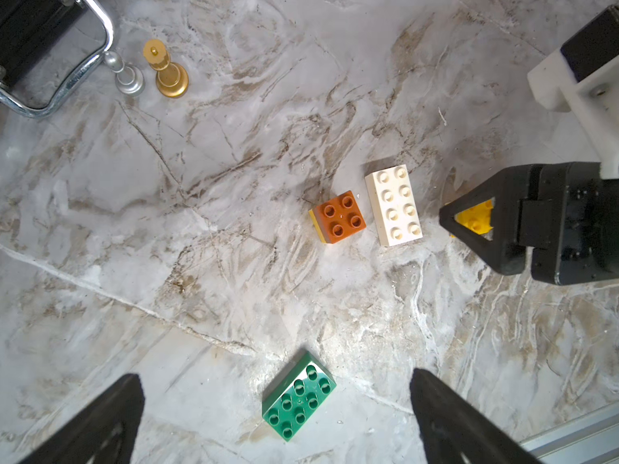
the green brick at (x=298, y=399) vs the silver knob at (x=128, y=78) closer to fingers = green brick
hand lateral shift for the orange-brown square at (x=340, y=219) (cm; use signs: + is right) = +5.3
L/R offset from the fingertips to the brass knob at (x=168, y=69) (cm; count right as positive) = -9.2
axial distance tip to the orange-brown square at (x=340, y=219) (cm) = 14.0
the brass knob at (x=168, y=69) approach depth from fingertips (cm) = 20.3
